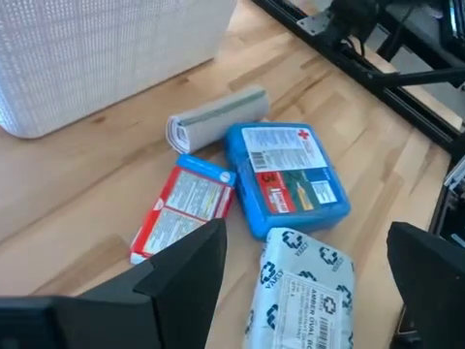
Compared with the fingertips, the beige bar at [215, 118] sits off to the side by 94 mm left.
